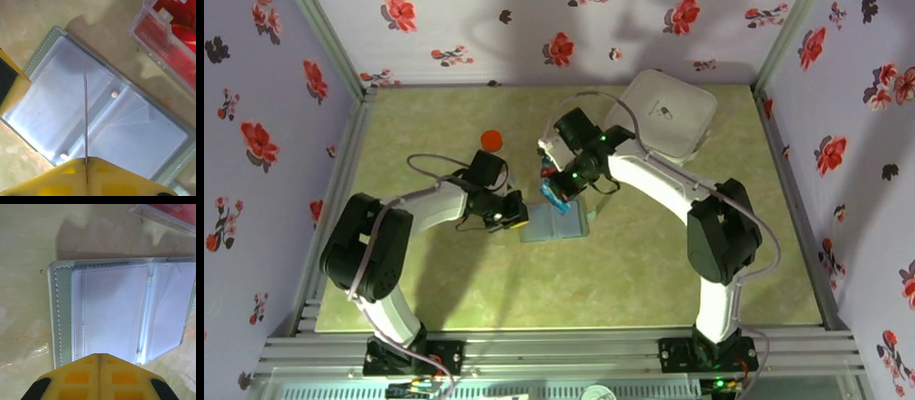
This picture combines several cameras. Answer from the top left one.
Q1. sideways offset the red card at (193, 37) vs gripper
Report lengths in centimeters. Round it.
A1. right: 7 cm

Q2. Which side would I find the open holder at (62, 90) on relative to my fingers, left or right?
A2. left

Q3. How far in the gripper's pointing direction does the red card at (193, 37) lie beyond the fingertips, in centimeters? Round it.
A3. 8 cm

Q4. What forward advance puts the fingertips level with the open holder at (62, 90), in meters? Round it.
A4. 0.11 m

